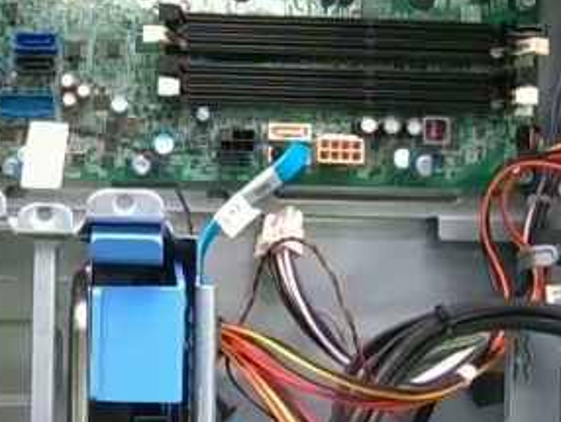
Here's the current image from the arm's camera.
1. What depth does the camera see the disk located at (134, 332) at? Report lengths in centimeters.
Around 17.2 cm
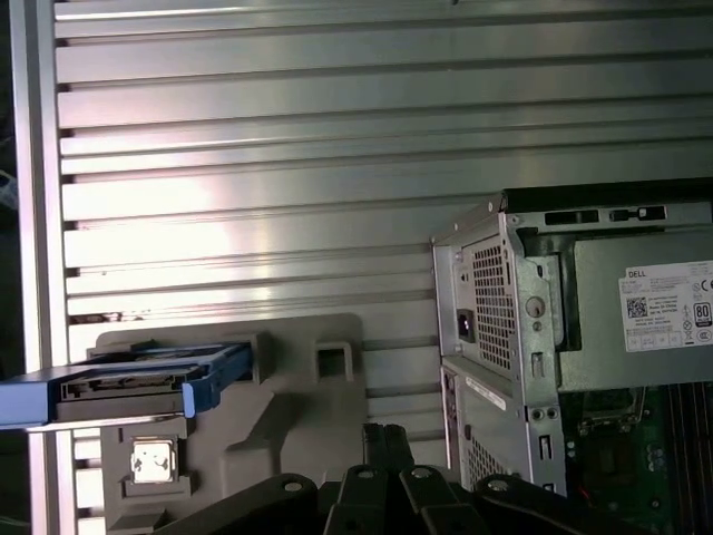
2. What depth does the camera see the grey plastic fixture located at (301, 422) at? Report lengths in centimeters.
Around 36.3 cm
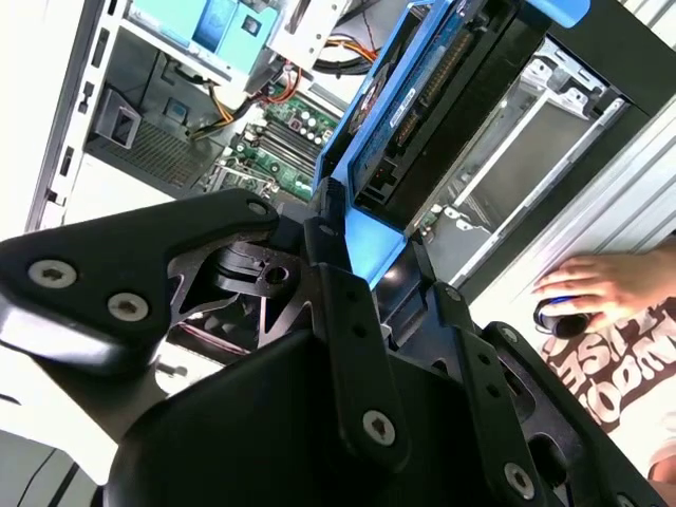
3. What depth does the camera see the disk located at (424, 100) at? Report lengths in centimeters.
Around 13.5 cm
